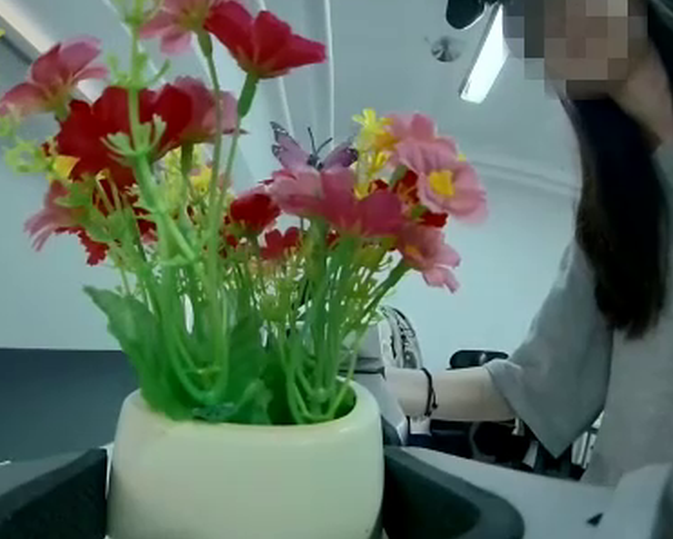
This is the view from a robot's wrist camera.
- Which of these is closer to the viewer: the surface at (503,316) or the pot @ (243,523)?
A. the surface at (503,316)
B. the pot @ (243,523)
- B. the pot @ (243,523)
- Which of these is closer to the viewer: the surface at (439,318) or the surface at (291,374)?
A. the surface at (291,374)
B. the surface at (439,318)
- A. the surface at (291,374)
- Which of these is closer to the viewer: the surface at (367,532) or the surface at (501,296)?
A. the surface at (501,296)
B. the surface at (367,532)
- B. the surface at (367,532)
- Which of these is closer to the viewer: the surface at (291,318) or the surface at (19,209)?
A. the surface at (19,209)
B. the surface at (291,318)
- B. the surface at (291,318)
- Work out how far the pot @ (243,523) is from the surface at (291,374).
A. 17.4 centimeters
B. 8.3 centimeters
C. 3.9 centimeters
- C. 3.9 centimeters
